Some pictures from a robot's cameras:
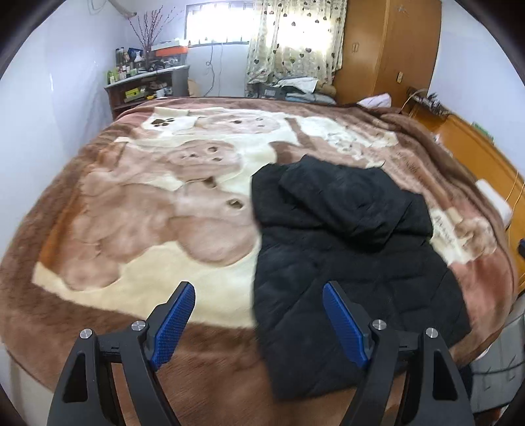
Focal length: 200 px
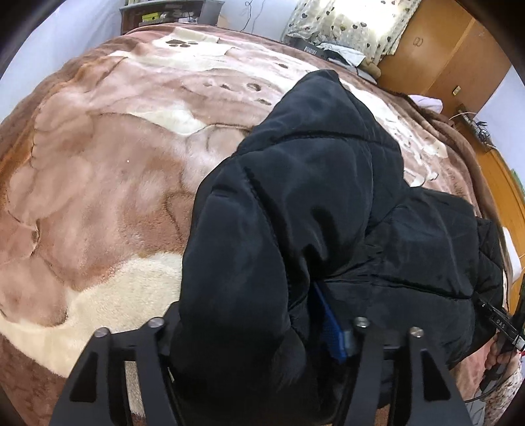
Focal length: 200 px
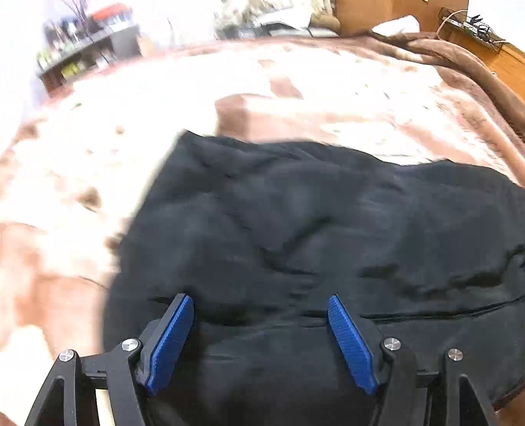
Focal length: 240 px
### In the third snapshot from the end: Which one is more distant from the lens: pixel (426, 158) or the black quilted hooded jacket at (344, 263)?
Pixel (426, 158).

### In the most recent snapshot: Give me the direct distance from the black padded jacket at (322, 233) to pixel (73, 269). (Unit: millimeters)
292 millimetres.

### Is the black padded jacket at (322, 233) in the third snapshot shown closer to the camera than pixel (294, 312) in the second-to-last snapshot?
No.

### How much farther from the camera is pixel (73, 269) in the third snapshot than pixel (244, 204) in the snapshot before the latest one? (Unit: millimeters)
141 millimetres.

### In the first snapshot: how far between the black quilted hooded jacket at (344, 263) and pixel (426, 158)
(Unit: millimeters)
802 millimetres.

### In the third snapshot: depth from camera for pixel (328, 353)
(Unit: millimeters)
99 millimetres.

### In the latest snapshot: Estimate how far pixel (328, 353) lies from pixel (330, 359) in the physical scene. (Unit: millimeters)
4 millimetres.

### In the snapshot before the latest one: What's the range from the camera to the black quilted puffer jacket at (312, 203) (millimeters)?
90 millimetres.

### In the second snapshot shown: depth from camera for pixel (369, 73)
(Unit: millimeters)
1090 millimetres.

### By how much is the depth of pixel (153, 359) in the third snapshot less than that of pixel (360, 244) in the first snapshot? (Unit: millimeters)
329 millimetres.

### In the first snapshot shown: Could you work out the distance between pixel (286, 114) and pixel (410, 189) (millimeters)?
734 millimetres.

